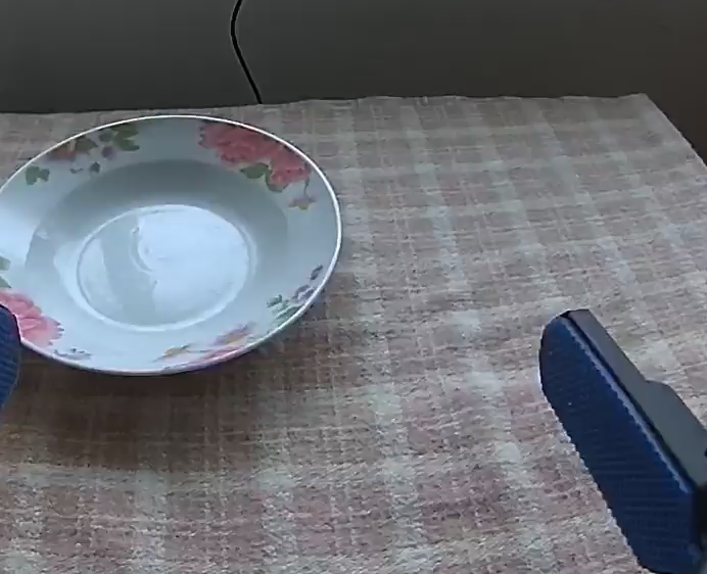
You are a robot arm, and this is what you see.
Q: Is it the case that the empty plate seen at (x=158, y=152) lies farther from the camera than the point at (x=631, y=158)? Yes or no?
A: No.
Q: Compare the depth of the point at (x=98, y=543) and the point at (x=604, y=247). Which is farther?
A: The point at (x=604, y=247).
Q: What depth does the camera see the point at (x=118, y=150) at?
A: 0.334 metres.
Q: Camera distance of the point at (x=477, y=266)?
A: 0.330 metres.
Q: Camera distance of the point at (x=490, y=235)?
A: 0.346 metres.
